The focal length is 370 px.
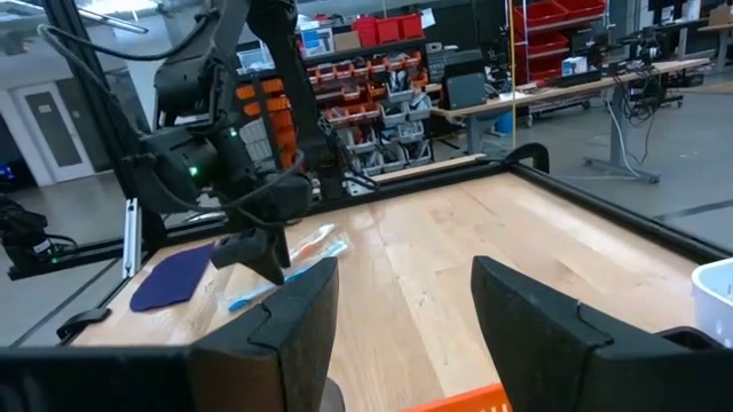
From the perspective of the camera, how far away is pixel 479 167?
2.516 feet

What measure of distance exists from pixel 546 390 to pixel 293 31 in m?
0.632

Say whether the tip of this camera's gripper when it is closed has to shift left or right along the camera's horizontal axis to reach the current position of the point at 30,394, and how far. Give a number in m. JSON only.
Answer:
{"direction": "left", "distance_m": 0.043}

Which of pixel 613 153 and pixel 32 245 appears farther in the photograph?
pixel 613 153

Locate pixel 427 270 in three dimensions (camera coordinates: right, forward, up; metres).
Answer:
(0.076, 0.469, -0.080)

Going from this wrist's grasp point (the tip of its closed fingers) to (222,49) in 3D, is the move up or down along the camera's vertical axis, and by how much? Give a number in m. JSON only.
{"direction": "up", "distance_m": 0.191}

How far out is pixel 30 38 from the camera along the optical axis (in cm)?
450.5

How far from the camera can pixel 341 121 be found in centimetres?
227.0

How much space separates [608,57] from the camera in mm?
2697

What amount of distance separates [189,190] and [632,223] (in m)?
0.511

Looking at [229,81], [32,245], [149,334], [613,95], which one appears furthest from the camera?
[613,95]

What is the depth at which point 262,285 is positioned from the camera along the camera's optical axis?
507 mm

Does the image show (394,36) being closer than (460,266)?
No

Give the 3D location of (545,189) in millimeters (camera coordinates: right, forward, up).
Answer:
(307, 636, 31)

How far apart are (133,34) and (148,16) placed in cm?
31.0

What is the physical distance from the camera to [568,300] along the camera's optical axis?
7.5cm

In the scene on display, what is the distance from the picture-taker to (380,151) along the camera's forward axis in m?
2.364

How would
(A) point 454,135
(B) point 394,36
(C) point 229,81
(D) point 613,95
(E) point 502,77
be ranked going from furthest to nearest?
(A) point 454,135 → (D) point 613,95 → (E) point 502,77 → (B) point 394,36 → (C) point 229,81

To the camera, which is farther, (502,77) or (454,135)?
(454,135)

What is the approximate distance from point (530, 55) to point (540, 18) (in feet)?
1.413

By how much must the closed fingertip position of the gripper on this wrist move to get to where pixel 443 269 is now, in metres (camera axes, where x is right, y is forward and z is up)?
(0.084, 0.353, -0.059)

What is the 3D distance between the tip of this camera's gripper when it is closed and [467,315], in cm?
29.4

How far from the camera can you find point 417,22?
2.157m

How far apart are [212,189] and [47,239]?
1.868 feet

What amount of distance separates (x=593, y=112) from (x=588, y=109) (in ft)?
0.999

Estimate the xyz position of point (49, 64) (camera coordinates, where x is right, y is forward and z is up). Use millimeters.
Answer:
(-4019, 4622, 1806)

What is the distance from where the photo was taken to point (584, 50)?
2804 mm
